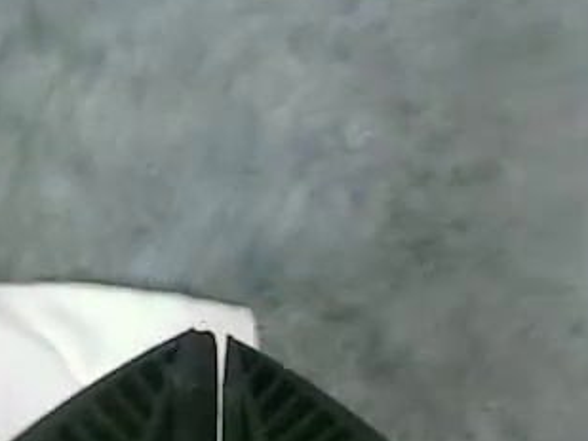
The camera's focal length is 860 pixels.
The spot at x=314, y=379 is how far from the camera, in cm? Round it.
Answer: approximately 18cm
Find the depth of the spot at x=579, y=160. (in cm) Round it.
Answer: approximately 20cm
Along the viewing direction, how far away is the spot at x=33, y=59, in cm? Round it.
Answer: approximately 16cm
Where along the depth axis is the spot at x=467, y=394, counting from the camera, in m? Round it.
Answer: approximately 0.19m
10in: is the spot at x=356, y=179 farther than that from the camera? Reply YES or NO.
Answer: NO
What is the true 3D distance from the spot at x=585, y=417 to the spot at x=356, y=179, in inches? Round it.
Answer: approximately 3in
